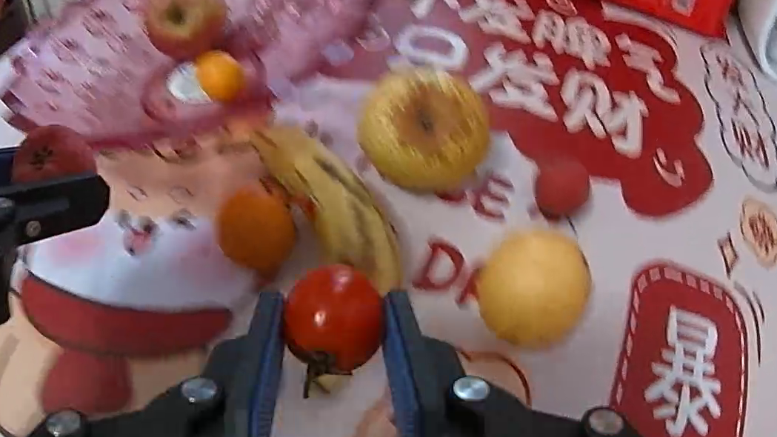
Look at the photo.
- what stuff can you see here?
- there's a gripper, a tomato, a banana, several other round fruits, a pink tray and a printed table cover with chinese characters.
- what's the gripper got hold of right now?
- a red tomato
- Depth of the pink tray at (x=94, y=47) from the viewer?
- 33 cm.
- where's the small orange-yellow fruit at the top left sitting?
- it's on the pink tray, next to a reddish apple-like fruit.
